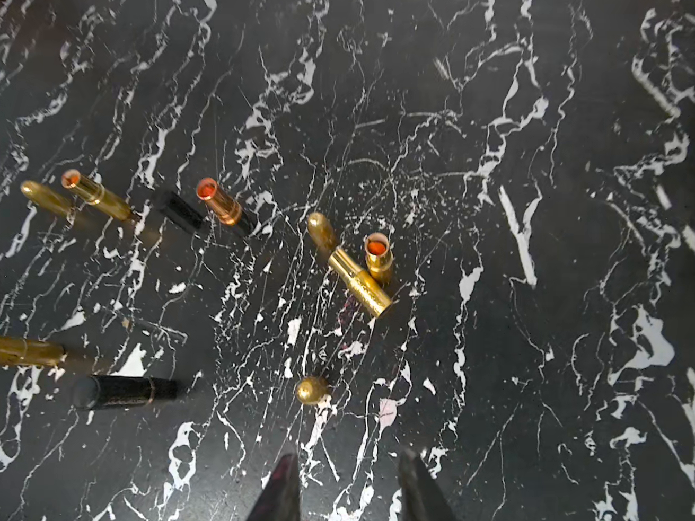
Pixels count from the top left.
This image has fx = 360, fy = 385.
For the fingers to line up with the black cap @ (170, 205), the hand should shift 15.0 centimetres to the left.
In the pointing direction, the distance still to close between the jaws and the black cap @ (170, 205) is 22.0 centimetres.
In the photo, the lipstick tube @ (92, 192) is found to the left of the gripper.
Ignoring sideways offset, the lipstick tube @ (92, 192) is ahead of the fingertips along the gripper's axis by 23.4 centimetres.
